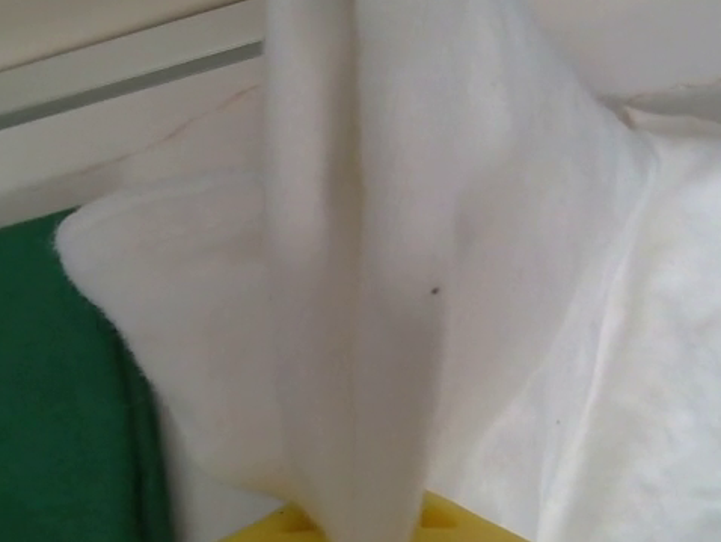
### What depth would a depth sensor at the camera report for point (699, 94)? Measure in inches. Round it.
9 inches

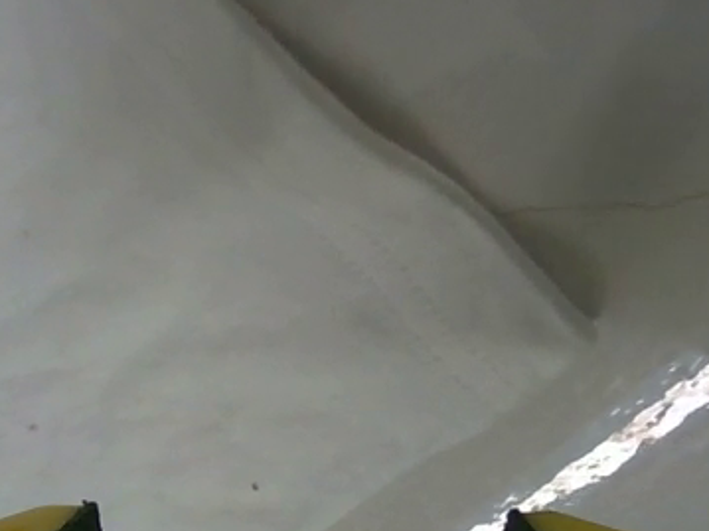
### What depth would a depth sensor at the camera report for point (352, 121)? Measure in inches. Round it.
5 inches

